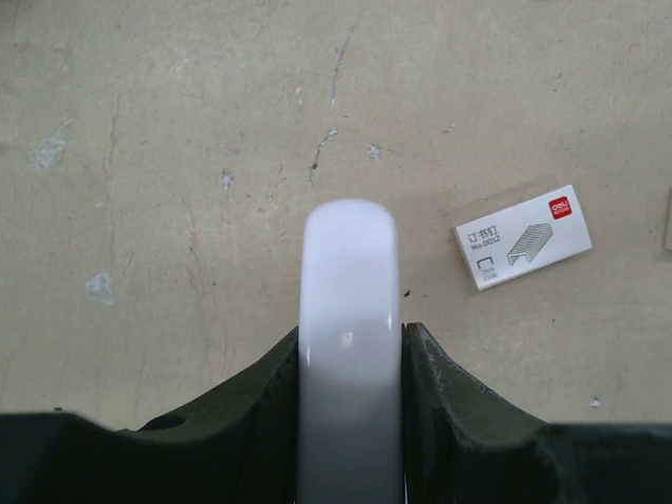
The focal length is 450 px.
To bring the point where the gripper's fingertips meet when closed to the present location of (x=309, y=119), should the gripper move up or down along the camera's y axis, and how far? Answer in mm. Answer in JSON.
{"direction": "up", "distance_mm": 88}

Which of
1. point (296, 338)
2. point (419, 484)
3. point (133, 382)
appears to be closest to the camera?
point (419, 484)

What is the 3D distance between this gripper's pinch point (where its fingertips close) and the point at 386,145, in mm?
99

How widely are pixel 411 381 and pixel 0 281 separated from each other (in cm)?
22.7

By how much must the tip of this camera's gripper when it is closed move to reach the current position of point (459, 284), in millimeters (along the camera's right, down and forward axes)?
(51, -11, 65)

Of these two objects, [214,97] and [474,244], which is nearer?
[474,244]

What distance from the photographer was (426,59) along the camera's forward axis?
0.203m

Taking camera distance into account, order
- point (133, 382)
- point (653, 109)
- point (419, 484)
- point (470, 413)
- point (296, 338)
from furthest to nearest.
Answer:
point (133, 382), point (653, 109), point (296, 338), point (419, 484), point (470, 413)

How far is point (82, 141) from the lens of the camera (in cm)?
22.9

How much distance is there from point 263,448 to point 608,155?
7.77 inches

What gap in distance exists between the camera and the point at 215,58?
21.6 centimetres

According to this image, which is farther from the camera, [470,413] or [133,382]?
[133,382]

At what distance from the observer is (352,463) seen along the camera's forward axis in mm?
109

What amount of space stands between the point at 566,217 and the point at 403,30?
0.366 ft

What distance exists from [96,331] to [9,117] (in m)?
0.110

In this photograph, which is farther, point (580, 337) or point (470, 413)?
point (580, 337)

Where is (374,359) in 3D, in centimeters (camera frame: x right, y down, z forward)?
(1.0, 2.7, 11.4)

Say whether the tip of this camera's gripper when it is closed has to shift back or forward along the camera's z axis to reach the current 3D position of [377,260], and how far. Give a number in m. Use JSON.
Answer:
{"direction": "back", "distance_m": 0.026}

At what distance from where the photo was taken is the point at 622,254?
0.201 meters

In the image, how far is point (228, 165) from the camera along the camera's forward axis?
22.1cm

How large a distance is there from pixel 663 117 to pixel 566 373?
129 millimetres

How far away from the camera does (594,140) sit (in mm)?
197

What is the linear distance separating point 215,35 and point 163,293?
125 millimetres

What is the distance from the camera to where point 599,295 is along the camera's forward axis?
20.4 cm

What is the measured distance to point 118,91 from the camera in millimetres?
224

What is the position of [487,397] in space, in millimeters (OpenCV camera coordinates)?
(30, 29, 86)

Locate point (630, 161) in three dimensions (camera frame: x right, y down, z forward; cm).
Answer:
(13.7, -4.2, 19.5)
